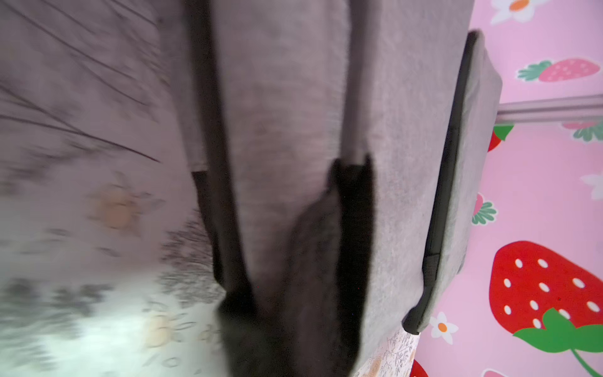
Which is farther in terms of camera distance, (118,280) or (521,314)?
(521,314)

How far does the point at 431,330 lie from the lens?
51.8 centimetres

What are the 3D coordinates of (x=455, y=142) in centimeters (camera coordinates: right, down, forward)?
(17.7, -5.4, 23.0)

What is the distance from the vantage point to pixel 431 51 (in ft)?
0.399

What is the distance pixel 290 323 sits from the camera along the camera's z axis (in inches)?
3.32

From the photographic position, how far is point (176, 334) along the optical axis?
108 mm

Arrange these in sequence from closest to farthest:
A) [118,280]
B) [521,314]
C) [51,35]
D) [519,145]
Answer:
[51,35], [118,280], [521,314], [519,145]

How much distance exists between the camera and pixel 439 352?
0.501 metres

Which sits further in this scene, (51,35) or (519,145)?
(519,145)

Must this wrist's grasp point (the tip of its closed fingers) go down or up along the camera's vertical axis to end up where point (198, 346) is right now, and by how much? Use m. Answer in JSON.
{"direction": "down", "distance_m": 0.029}

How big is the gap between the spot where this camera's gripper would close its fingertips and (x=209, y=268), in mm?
52

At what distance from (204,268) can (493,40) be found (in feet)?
1.633

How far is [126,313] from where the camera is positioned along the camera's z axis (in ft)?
0.305

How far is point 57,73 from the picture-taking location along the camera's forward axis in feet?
0.225

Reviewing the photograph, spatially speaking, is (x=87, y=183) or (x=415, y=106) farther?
(x=415, y=106)

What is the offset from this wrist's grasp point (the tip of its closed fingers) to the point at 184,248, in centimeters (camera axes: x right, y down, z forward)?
(-5.5, -2.5, 0.9)

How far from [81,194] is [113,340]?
0.203 feet

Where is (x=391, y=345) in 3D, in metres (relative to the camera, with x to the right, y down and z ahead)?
(0.160, 0.233, 0.346)

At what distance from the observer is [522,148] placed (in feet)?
1.484

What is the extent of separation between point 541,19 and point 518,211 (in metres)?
0.330

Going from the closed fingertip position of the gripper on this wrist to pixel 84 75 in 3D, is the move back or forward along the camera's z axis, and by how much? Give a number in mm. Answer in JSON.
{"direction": "back", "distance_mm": 22}

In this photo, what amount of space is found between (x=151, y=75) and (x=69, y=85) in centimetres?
2.5

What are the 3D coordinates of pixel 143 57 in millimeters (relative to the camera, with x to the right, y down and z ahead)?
(-59, -51, 82)

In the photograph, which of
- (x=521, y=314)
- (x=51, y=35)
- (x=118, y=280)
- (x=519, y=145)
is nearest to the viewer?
(x=51, y=35)

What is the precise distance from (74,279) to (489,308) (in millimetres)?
655

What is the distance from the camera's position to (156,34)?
83mm
